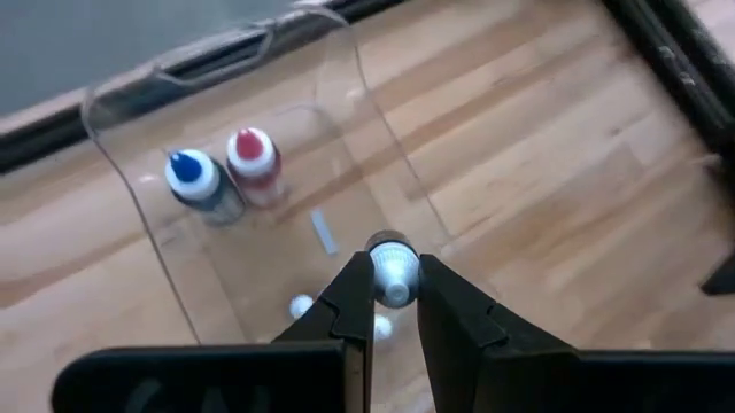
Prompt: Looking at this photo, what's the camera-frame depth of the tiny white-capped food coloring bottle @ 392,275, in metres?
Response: 0.10 m

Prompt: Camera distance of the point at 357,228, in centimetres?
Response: 33 cm

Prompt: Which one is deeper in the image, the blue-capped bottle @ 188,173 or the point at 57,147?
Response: the point at 57,147

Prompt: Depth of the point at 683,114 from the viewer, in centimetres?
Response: 42 cm

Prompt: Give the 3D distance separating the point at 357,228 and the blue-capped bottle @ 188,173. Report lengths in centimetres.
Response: 16 cm

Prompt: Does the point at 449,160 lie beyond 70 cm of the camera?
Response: no

